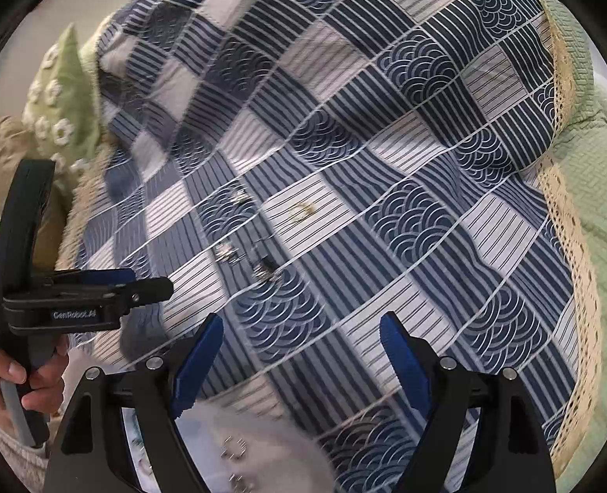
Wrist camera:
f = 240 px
Please report the distance between the lens and the cloth located at [417, 224]. Measure in m. Answer in a sentence. Answer: The estimated depth of the cloth located at [417, 224] from the camera is 0.212 m.
Please report the distance between the lens and the surface at [158, 100]. Measure in m. Answer in a sentence. Answer: The estimated depth of the surface at [158, 100] from the camera is 0.260 m.
Please report the distance between the lens and the surface at [138, 222]. Measure in m. Answer in a sentence. Answer: The estimated depth of the surface at [138, 222] from the camera is 0.297 m.
Please report the distance between the lens and the surface at [129, 298]. Measure in m. Answer in a sentence. Answer: The estimated depth of the surface at [129, 298] from the camera is 0.122 m.
Please report the distance between the lens and the surface at [391, 249]. Measure in m. Answer in a sentence. Answer: The estimated depth of the surface at [391, 249] from the camera is 0.210 m.
Please report the distance between the lens and the surface at [182, 260]. Measure in m. Answer in a sentence. Answer: The estimated depth of the surface at [182, 260] from the camera is 0.248 m.
From this vantage point, how far off is the surface at [364, 307]? Measure in m. Answer in a sentence. Answer: From the look of it, the surface at [364, 307] is 0.191 m from the camera.
Along the viewing direction, how far away is the surface at [198, 421]? Measure in m. Answer in a sentence. Answer: In this image, the depth of the surface at [198, 421] is roughly 0.162 m.
